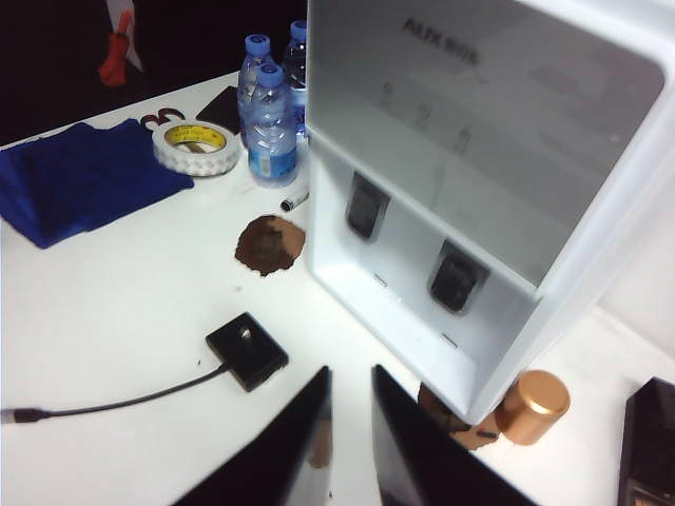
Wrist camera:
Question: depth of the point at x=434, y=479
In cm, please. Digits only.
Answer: 6.5

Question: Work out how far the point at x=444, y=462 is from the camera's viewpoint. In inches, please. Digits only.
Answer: 2.7

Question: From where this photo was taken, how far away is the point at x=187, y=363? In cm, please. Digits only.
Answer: 48.5

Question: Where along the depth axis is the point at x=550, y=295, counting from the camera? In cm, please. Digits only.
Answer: 30.5

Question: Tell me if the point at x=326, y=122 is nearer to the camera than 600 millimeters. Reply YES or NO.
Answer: YES

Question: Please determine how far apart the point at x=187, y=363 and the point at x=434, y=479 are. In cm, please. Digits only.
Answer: 46.1

